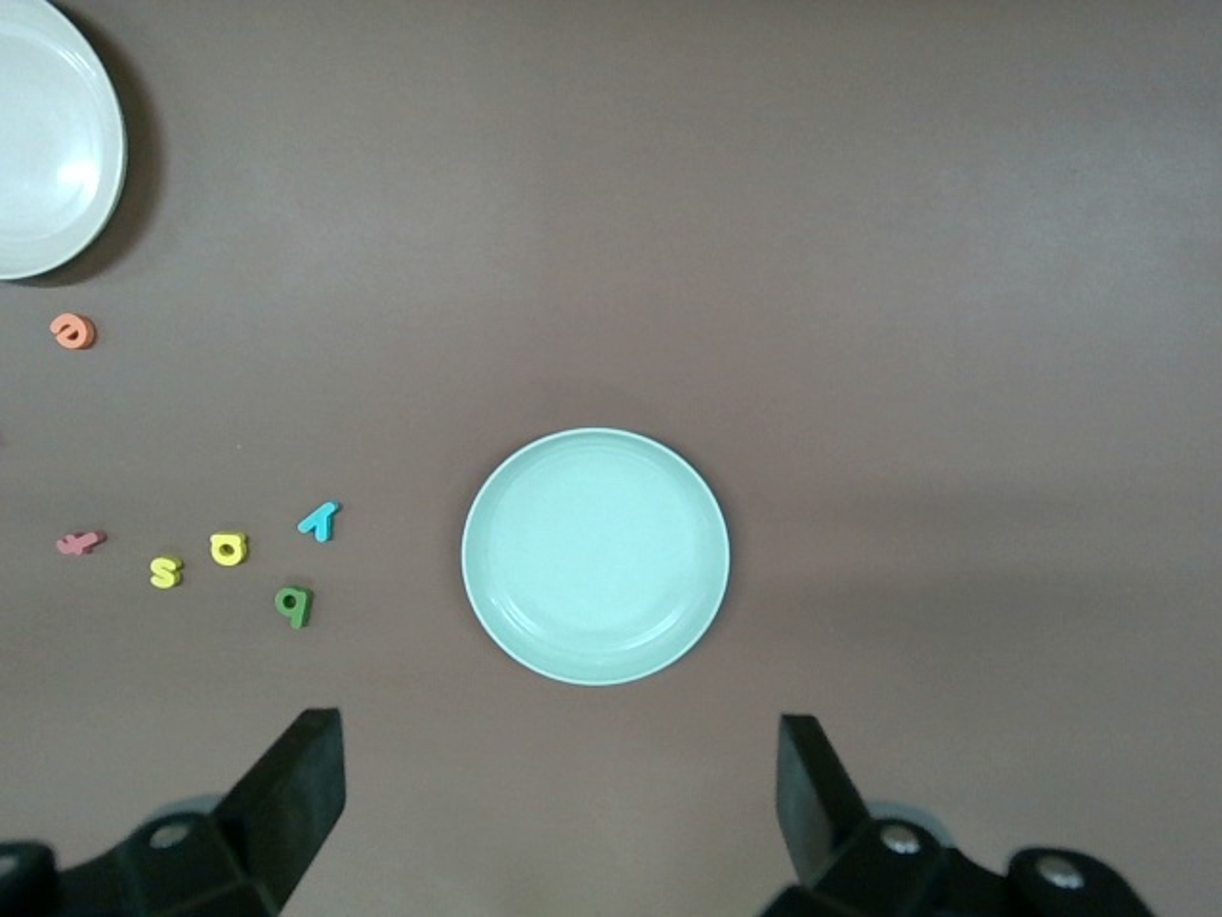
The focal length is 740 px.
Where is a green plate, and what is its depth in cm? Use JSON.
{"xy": [594, 556], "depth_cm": 56.6}
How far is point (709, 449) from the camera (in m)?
0.554
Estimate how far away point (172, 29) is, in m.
0.512
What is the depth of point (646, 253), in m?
0.530
